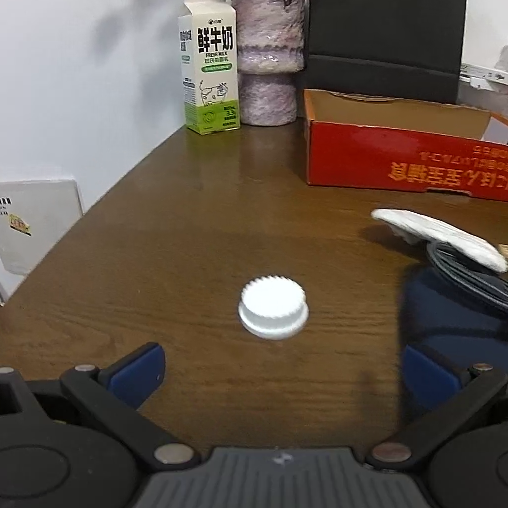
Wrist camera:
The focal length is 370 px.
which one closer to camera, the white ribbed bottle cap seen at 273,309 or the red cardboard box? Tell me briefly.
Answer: The white ribbed bottle cap is closer to the camera.
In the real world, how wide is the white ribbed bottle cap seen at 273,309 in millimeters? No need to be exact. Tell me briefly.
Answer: The white ribbed bottle cap seen at 273,309: about 40 millimetres.
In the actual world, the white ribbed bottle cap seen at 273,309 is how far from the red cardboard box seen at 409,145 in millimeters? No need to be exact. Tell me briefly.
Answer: approx 246 millimetres
